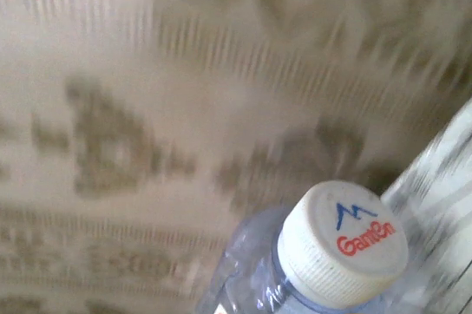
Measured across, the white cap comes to 3.3 centimeters.
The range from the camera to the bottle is 8.3 centimeters.
